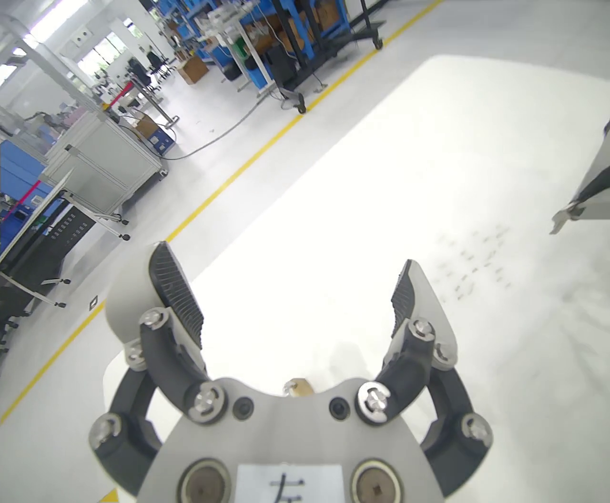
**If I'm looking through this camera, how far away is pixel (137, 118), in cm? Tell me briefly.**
The distance from the camera to pixel (137, 118) is 319.4 cm.

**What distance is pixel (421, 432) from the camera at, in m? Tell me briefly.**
Pixel (421, 432) has a depth from the camera of 0.212 m.

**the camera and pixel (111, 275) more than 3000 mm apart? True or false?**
False.

